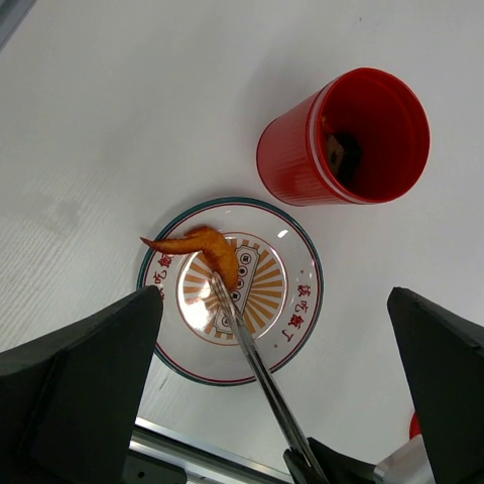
The Euclidean distance from the gripper fingertips to the patterned plate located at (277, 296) is 0.30m.
